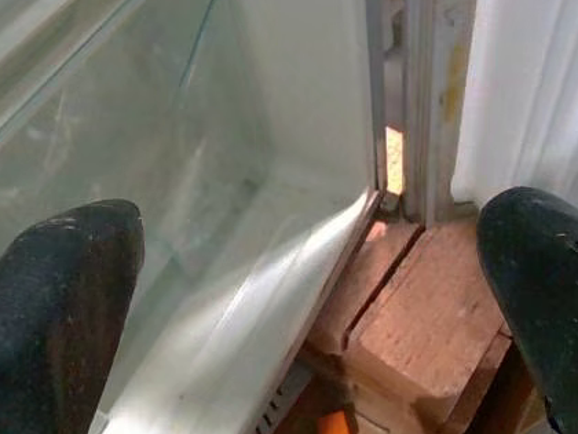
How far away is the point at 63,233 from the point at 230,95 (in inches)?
12.21

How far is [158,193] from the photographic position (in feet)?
1.16

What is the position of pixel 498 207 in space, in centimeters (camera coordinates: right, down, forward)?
(3.6, -0.2, 9.7)

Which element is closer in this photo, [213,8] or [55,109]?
[55,109]

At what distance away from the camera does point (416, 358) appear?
16.36 inches

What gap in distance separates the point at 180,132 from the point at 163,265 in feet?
0.33

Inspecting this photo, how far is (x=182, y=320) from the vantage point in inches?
15.53

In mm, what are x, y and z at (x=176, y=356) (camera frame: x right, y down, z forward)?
(-77, 95, 382)

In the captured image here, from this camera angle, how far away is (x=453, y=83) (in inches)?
12.52

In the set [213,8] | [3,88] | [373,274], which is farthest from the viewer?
[373,274]

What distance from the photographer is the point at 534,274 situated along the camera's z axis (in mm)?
85

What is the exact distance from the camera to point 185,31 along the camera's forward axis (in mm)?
306

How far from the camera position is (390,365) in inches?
16.38

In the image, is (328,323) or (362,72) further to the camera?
(328,323)

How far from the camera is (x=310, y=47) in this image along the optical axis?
0.34m

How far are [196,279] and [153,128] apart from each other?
0.426 ft

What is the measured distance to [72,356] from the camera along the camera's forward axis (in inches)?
2.75

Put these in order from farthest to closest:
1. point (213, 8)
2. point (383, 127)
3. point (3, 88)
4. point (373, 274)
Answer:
point (373, 274) → point (383, 127) → point (213, 8) → point (3, 88)

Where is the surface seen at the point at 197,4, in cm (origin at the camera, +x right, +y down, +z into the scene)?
(-5.1, -11.9, 30.4)

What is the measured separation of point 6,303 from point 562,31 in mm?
259

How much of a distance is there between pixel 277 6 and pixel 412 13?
81mm

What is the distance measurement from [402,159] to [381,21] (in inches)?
4.87

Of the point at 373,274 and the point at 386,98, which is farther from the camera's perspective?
the point at 373,274
